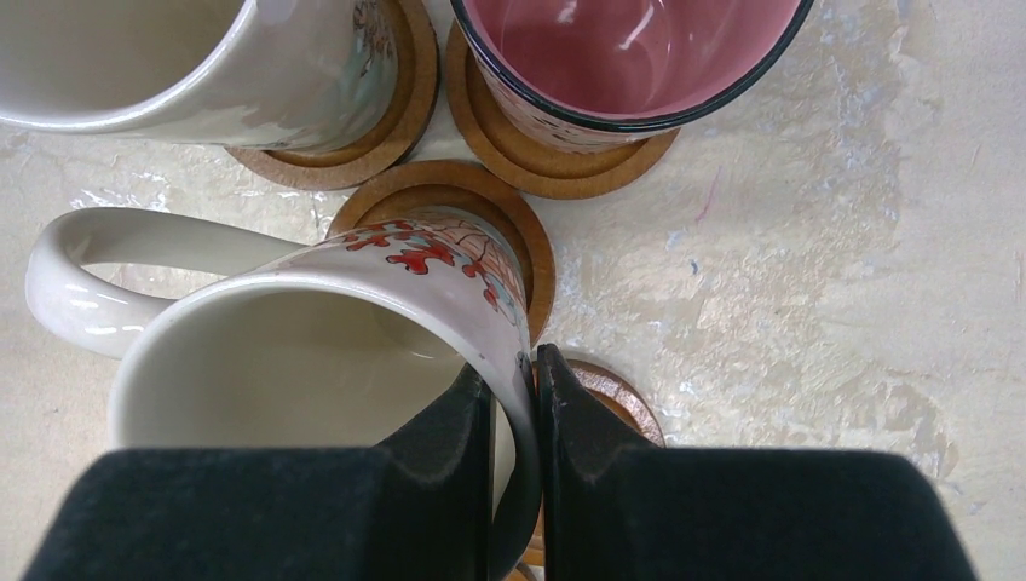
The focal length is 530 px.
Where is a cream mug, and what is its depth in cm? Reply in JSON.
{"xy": [307, 351], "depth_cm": 17.1}
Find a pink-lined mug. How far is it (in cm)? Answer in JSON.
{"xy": [607, 72], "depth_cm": 23.1}
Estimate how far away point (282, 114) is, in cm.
14.1
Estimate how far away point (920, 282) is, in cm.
25.8
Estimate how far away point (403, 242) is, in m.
0.129
